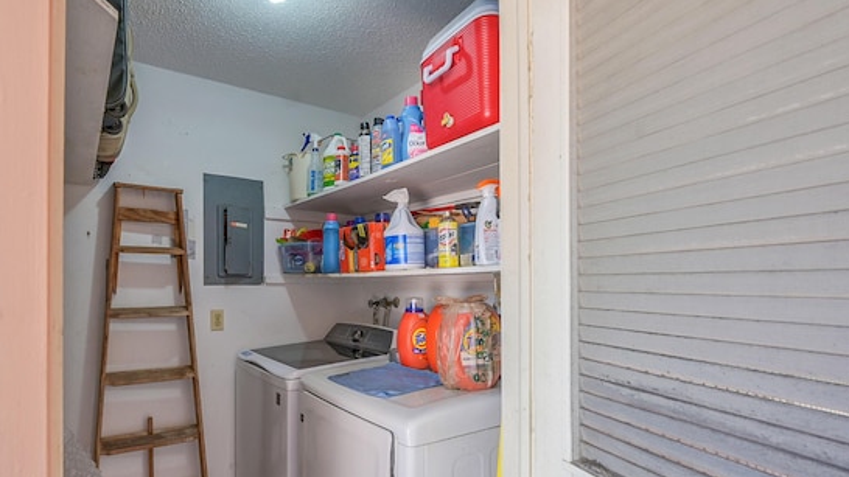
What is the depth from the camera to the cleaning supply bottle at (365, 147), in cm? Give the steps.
Opposite edges: (362, 122), (366, 176)
True size parallel to the image plane ≈ 25.6 cm
Apparent size = √((366 − 362)² + (176 − 122)²) = 54 px
Focal length ≈ 390 px
Distance from the camera = focal length × true size ÷ apparent size = 390 × 25.6 ÷ 54 = 184.9 cm
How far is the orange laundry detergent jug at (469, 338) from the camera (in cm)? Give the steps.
Opposite edges: (468, 298), (468, 391)
True size parallel to the image plane ≈ 33.7 cm
Apparent size = 391 − 298 = 93 px
Distance from the camera = focal length × true size ÷ apparent size = 390 × 33.7 ÷ 93 = 141.3 cm
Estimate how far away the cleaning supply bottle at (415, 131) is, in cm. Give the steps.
Opposite edges: (411, 95), (414, 157)
True size parallel to the image plane ≈ 24.6 cm
Apparent size = √((414 − 411)² + (157 − 95)²) = 62 px
Distance from the camera = focal length × true size ÷ apparent size = 390 × 24.6 ÷ 62 = 154.7 cm
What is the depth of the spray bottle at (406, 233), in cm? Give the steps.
Opposite edges: (402, 187), (405, 269)
True size parallel to the image plane ≈ 34.1 cm
Apparent size = √((405 − 402)² + (269 − 187)²) = 82 px
Distance from the camera = focal length × true size ÷ apparent size = 390 × 34.1 ÷ 82 = 162.2 cm
